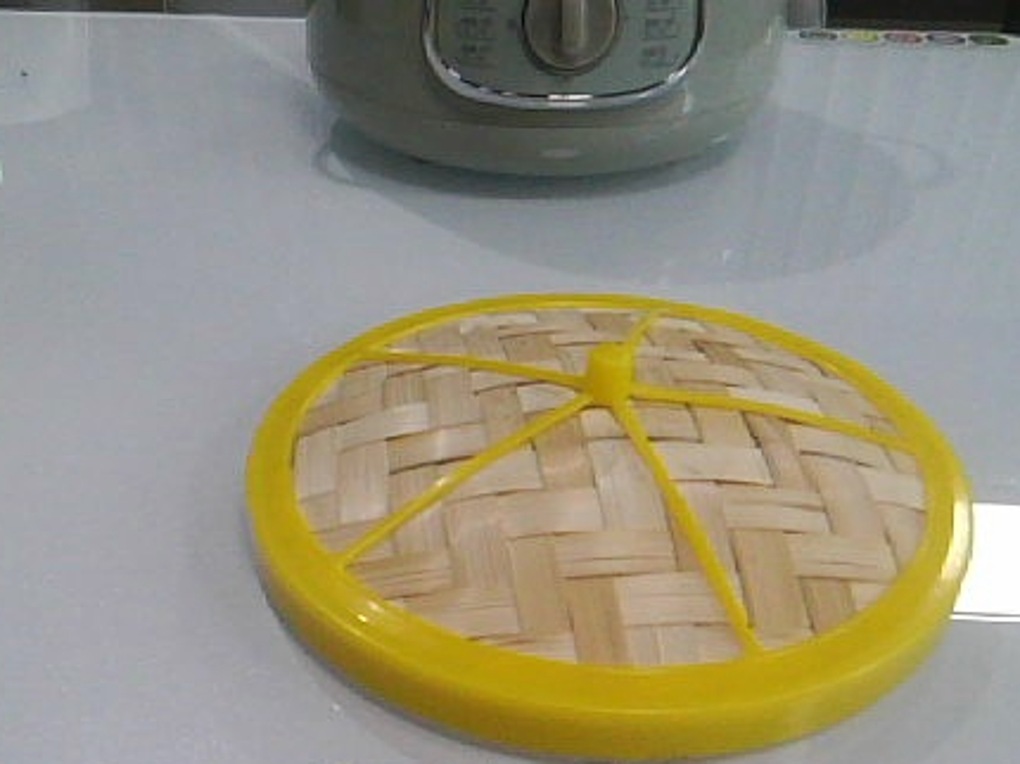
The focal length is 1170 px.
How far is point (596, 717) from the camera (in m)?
0.286
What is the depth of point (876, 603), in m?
0.312
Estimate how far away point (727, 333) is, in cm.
42.0
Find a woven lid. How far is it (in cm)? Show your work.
Location: (606, 513)
Opposite edges: (252, 527), (971, 527)
Size in the image = 971 − 252 = 719 px
Physical size ≈ 20.9 cm
Distance from the camera = focal length × physical size ÷ size in the image = 1170 × 20.9 ÷ 719 = 34.0 cm
